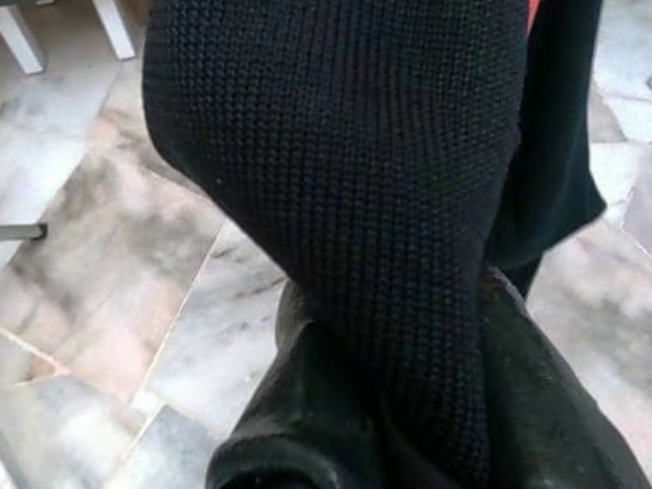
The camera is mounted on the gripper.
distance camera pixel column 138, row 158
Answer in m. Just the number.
1.058
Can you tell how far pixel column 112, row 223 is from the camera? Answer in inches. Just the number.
38.6
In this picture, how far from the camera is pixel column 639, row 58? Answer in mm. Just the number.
1098
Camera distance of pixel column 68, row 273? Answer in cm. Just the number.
93.1
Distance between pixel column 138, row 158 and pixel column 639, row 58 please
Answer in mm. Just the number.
905
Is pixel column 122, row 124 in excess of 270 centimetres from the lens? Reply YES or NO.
NO
